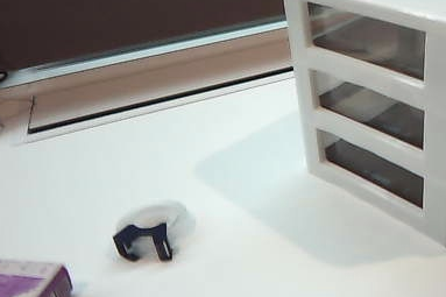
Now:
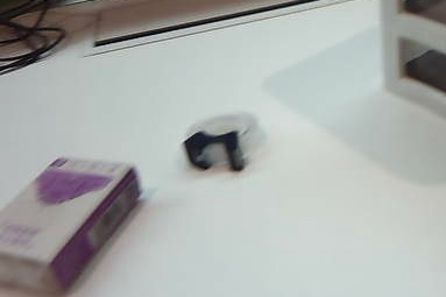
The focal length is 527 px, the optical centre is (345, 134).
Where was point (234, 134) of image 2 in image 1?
[163, 226]
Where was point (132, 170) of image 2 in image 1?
[62, 269]
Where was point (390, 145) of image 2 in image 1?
[311, 228]
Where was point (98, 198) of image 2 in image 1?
out of view
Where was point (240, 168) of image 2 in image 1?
[169, 258]
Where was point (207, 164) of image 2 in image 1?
[137, 257]
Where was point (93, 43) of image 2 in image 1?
[28, 130]
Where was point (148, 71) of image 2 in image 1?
[82, 159]
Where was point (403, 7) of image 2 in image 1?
[318, 103]
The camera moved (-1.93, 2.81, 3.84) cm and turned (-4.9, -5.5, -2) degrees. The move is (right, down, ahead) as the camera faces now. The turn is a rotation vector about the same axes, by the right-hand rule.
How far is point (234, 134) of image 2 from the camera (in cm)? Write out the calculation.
Same point in image 1: (163, 226)
Lens distortion: small
Corrected for the turn = (163, 226) rotated by (4.9, 5.5, 2) degrees = (217, 173)
Shift in y = 173 - 134 = 39 px
Pixels from centre = 173 - 134 = 39 px
Depth = (focal length * move down - pixels from centre * move ahead) / shift = (527 * 2.81 - 39 * 3.84) / 39 = (1480.87 - 149.76) / 39 = 1331.11 / 39 = 34.1 cm
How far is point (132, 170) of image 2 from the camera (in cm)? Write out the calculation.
Same point in image 1: (62, 269)
Lens distortion: small
Corrected for the turn = (62, 269) rotated by (4.9, 5.5, 2) degrees = (125, 209)
Shift in y = 209 - 170 = 39 px
Pixels from centre = 209 - 134 = 75 px
Depth = (focal length * move down - pixels from centre * move ahead) / shift = (527 * 2.81 - 75 * 3.84) / 39 = (1480.87 - 288) / 39 = 1192.87 / 39 = 30.6 cm
